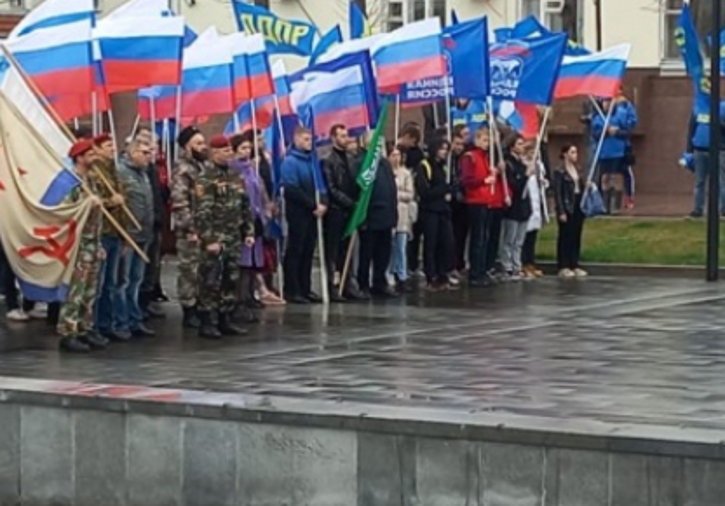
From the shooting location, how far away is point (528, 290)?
2465cm

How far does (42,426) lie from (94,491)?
0.52m

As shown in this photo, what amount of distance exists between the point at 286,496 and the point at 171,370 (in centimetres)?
378

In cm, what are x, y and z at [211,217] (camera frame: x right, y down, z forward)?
(-124, -29, 1890)

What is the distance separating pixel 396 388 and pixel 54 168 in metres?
4.58

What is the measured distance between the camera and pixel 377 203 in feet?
74.5

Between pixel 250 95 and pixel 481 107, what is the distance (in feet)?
18.7

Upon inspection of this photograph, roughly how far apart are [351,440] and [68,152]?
674cm

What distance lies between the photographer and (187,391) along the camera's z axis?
13.7 m

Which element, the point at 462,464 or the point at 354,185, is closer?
the point at 462,464

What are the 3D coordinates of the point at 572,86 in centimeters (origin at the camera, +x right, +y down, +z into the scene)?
(268, -212, 2941)

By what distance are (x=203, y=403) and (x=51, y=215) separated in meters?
5.74

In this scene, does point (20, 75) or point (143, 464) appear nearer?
point (143, 464)

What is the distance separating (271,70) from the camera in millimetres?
23109

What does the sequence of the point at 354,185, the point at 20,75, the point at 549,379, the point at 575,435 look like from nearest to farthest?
the point at 575,435, the point at 549,379, the point at 20,75, the point at 354,185

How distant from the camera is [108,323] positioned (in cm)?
1877

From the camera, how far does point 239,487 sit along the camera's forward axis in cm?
1316

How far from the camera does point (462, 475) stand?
40.5 feet

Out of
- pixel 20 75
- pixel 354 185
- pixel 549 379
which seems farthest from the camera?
pixel 354 185

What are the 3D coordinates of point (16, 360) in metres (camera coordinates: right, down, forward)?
(-2.62, 0.81, 17.44)

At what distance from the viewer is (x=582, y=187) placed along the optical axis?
2669 cm

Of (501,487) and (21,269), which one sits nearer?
(501,487)

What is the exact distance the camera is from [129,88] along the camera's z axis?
67.1 feet
